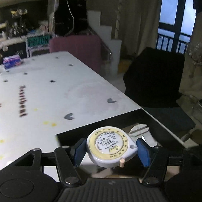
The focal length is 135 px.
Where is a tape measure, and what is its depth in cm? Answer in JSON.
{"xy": [111, 146], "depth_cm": 13.0}
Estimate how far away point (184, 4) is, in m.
1.66
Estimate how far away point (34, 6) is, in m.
1.37
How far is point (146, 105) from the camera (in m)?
1.01
